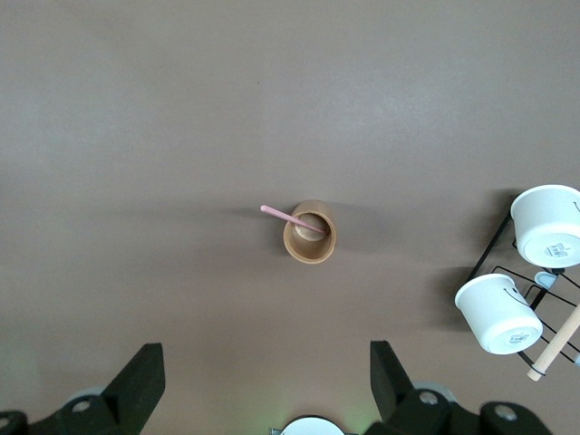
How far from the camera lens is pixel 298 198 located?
0.638 m

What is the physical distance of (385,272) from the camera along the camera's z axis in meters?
0.652

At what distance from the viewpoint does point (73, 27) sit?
611 millimetres

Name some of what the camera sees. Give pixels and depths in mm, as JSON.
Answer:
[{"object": "pale-pink chopstick", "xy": [293, 219], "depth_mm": 519}]

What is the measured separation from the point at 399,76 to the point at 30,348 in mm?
933

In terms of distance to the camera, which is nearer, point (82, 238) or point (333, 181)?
point (333, 181)

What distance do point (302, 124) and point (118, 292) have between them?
498 millimetres

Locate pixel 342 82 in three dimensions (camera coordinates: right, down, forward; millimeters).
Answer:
(84, -231, 590)

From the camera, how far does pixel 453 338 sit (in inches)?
26.26

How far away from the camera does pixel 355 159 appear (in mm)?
615

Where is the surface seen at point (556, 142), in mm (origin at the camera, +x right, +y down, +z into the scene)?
(441, -127, 578)

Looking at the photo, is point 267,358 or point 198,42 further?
point 267,358

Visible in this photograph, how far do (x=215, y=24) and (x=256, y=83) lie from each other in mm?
120

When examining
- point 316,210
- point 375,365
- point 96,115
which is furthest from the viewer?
point 96,115

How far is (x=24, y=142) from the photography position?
664 millimetres

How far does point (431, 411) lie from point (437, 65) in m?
0.598

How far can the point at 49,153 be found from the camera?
66.4 cm

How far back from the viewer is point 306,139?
0.615 metres
